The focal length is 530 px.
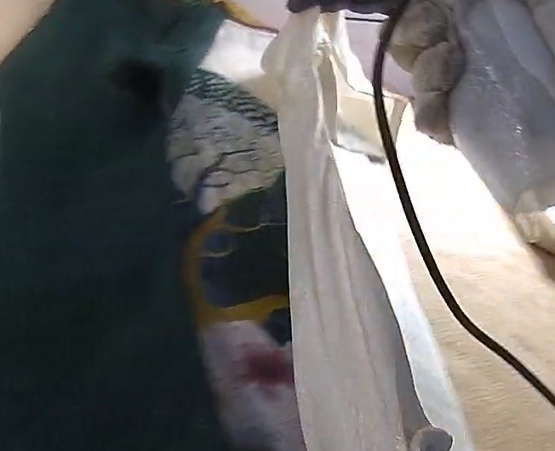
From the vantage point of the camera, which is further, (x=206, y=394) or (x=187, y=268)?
(x=187, y=268)

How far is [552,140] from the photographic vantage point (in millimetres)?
163

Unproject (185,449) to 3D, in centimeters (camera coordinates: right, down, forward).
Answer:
(-2.9, 6.4, 14.3)

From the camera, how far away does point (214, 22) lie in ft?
1.591

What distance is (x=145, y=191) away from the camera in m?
0.235

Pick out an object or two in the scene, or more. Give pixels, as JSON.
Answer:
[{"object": "cable", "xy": [472, 325]}]

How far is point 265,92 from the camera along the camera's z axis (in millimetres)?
418

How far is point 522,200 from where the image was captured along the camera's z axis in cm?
17.7

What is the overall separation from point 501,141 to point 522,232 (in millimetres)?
346

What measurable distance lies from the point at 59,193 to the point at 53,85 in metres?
0.101

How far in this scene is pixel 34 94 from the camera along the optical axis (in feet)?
0.858

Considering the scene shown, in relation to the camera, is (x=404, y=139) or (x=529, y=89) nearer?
(x=529, y=89)

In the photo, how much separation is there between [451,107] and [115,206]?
0.143 metres

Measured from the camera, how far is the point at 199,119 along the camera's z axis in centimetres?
32.5

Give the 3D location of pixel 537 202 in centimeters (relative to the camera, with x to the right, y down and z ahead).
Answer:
(9.4, -1.2, 17.5)

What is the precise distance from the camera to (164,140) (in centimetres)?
27.5

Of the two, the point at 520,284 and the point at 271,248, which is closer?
the point at 271,248

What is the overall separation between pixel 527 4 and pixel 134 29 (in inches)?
12.54
